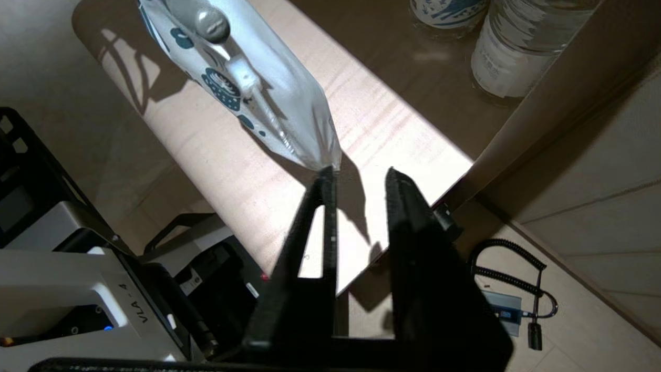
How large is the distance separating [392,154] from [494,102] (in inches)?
3.96

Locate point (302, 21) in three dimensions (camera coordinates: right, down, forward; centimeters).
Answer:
(-3.0, -17.5, 36.0)

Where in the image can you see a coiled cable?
(512,276)

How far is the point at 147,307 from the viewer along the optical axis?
0.429m

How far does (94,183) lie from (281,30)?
124.6 cm

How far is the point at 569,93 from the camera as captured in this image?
5.81 inches

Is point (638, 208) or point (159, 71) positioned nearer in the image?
point (159, 71)

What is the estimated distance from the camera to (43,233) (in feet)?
1.486

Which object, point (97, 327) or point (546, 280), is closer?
point (97, 327)

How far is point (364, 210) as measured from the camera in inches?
11.94

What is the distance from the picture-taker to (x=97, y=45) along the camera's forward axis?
40.2 centimetres

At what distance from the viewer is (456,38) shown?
31.9 centimetres

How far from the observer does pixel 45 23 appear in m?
1.492

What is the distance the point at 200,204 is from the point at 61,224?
0.711 metres

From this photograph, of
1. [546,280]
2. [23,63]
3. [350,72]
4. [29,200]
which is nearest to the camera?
[350,72]

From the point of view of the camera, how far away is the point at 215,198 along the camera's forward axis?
336mm

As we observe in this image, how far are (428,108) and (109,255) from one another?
439 mm

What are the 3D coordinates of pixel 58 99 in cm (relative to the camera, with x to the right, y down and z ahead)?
(-111.9, -35.7, 139.4)
